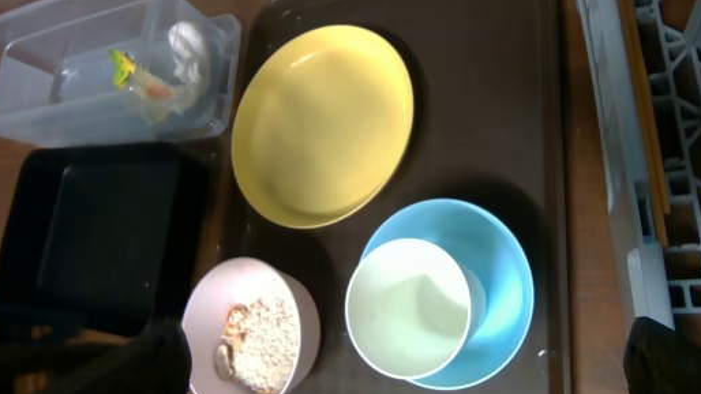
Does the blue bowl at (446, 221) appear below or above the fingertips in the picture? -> The blue bowl at (446, 221) appears above the fingertips in the picture.
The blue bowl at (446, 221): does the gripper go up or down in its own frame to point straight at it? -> For pointing at the blue bowl at (446, 221), the required vertical shift in the end effector's frame is down.
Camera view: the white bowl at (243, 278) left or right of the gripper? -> The white bowl at (243, 278) lies to the gripper's left.
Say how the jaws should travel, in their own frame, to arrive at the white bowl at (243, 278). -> The fingertips will meet the white bowl at (243, 278) after a gripper-frame move of 13.1 cm to the left, 14.4 cm down and 23.5 cm forward.
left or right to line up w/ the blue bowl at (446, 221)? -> To line up with the blue bowl at (446, 221), the gripper must shift right.
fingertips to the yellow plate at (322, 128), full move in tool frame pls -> The TCP reaches the yellow plate at (322, 128) after a tool-frame translation of 7.1 cm to the left, 3.9 cm down and 31.9 cm forward.
